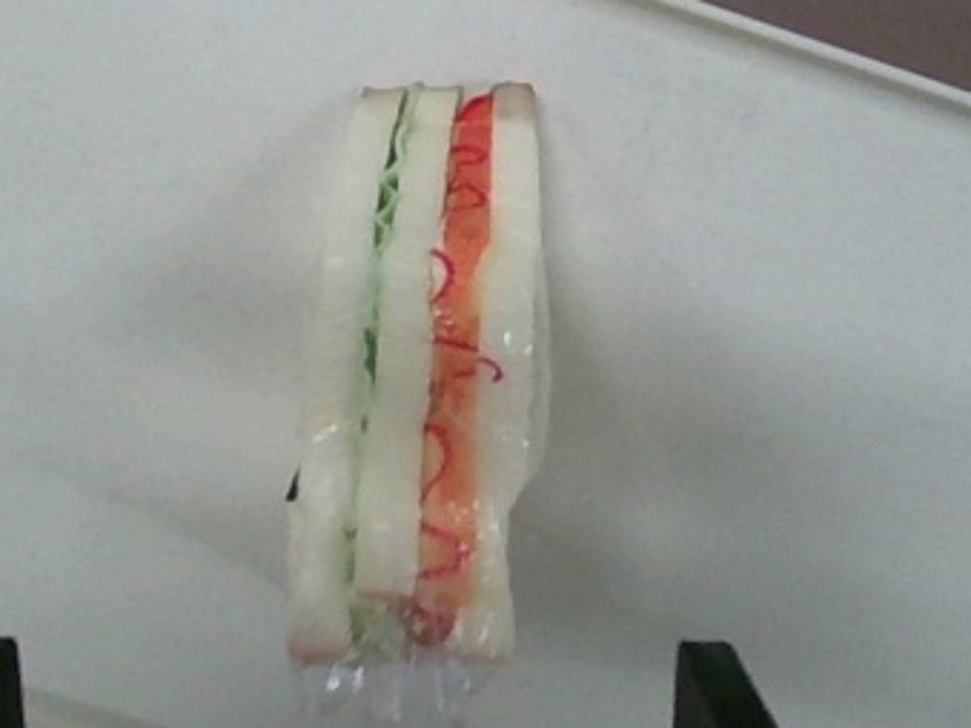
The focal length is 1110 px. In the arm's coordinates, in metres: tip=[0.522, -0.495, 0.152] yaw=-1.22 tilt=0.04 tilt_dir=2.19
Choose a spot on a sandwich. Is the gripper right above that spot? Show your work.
Sandwich: at (428, 376)
Going straight down, the gripper lands at: (387, 514)
Gap right in the image ≈ 0.007 m
Gap up in the image ≈ 0.023 m
Image right, in the arm's axes = (cos(yaw), sin(yaw)) = (cos(-1.22), sin(-1.22)) = (0.344, -0.939)
Image up, in the arm's axes = (-sin(yaw), cos(yaw)) = (0.939, 0.344)
Move = gap right × image right + gap up × image up = 0.007 × (0.344, -0.939) + 0.023 × (0.939, 0.344) = (0.024, 0.001) m
New position = tip + move = (0.522, -0.495) + (0.024, 0.001) = (0.546, -0.494) m
Distance to move = √(0.024² + 0.001²) = 0.024 m
Lined up (within 0.02 m)? 0.024 ≥ 0.02, so no
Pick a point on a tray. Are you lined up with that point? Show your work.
Tray: at (863, 345)
Going straight down, the gripper lands at: (387, 514)
Gap right in the image ≈ 0.123 m
Gap up in the image ≈ 0.014 m
Image right, in the arm's axes = (cos(yaw), sin(yaw)) = (cos(-1.22), sin(-1.22)) = (0.344, -0.939)
Image up, in the arm's axes = (-sin(yaw), cos(yaw)) = (0.939, 0.344)
Move = gap right × image right + gap up × image up = 0.123 × (0.344, -0.939) + 0.014 × (0.939, 0.344) = (0.055, -0.111) m
New position = tip + move = (0.522, -0.495) + (0.055, -0.111) = (0.577, -0.606) m
Distance to move = √(0.055² + (-0.111)²) = 0.124 m
Lined up (within 0.02 m)? 0.124 ≥ 0.02, so no
